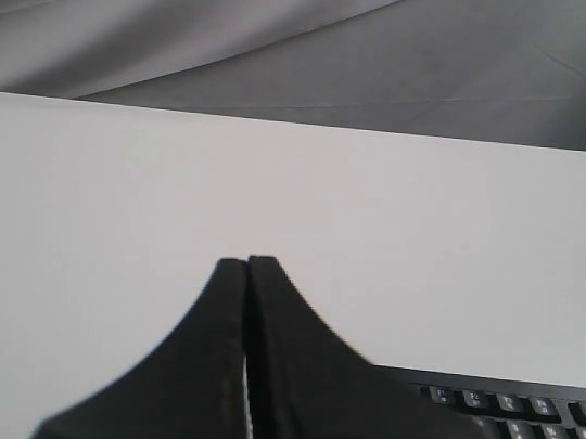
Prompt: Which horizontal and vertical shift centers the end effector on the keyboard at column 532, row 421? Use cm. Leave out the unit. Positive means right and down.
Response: (15.3, 15.1)

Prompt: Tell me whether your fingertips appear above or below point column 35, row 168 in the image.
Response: Below.

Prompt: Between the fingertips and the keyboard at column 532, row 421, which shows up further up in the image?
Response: The fingertips.

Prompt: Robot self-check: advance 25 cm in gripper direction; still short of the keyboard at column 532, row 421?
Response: No.

